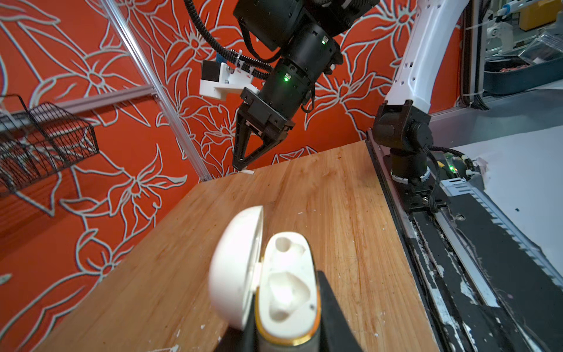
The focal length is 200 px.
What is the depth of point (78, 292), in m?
0.481
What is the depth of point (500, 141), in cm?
40.5
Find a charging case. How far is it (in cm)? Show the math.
Location: (280, 277)
Edges: (214, 252), (320, 300)
Span in pixels = √((320 − 214)² + (300 − 252)²) = 116 px
Physical span ≈ 3.8 cm
Depth = focal length × physical span / span in pixels = 200 × 3.8 / 116 = 6.6 cm
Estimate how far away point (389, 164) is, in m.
0.476
